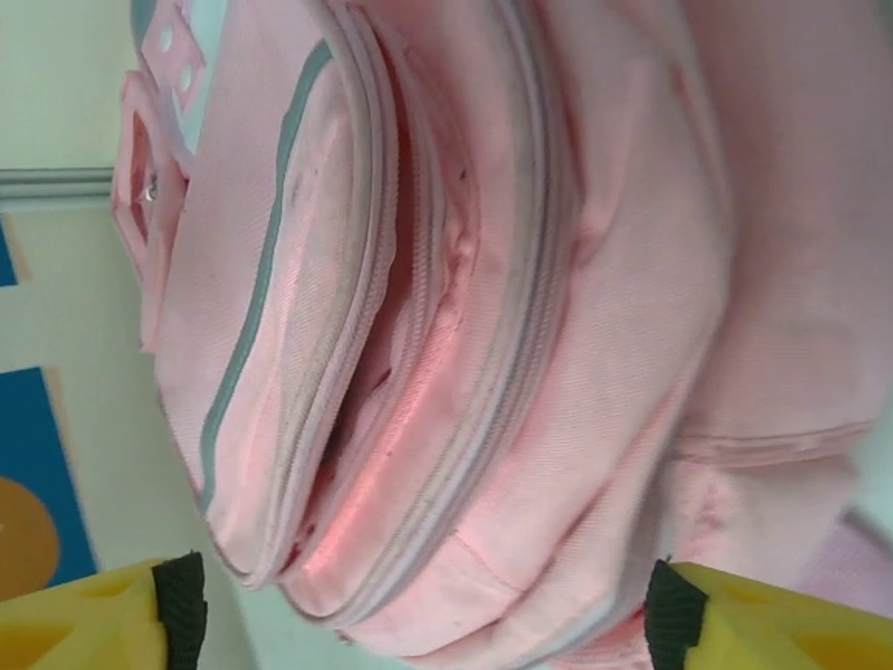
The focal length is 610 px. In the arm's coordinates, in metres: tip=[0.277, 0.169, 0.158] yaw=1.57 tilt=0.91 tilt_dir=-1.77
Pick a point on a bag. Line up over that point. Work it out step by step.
Bag: pixel (544, 310)
Where the gripper would land: (738, 430)
Error right in the image ≈ -0.031 m
Error up in the image ≈ 0.031 m
Image right, in the arm's axes = (cos(yaw), sin(yaw)) = (cos(1.57), sin(1.57)) = (0.001, 1.000)
Image up, in the arm's axes = (-sin(yaw), cos(yaw)) = (-1.000, 0.001)
Move = error right · image right + error up · image up = -0.031 · (0.001, 1.000) + 0.031 · (-1.000, 0.001) = (-0.031, -0.031) m
New position = tip + move = (0.277, 0.169) + (-0.031, -0.031) = (0.246, 0.138) m
Distance to move = √((-0.031)² + (-0.031)²) = 0.044 m
Lined up before moving (within 0.02 m)? 0.044 ≥ 0.02, so no
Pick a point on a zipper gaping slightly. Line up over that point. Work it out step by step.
Zipper gaping slightly: pixel (391, 297)
Where the gripper would land: (738, 430)
Error right in the image ≈ -0.067 m
Error up in the image ≈ 0.031 m
Image right, in the arm's axes = (cos(yaw), sin(yaw)) = (cos(1.57), sin(1.57)) = (0.001, 1.000)
Image up, in the arm's axes = (-sin(yaw), cos(yaw)) = (-1.000, 0.001)
Move = error right · image right + error up · image up = -0.067 · (0.001, 1.000) + 0.031 · (-1.000, 0.001) = (-0.031, -0.067) m
New position = tip + move = (0.277, 0.169) + (-0.031, -0.067) = (0.246, 0.102) m
Distance to move = √((-0.031)² + (-0.067)²) = 0.074 m
Lined up before moving (within 0.02 m)? 0.074 ≥ 0.02, so no
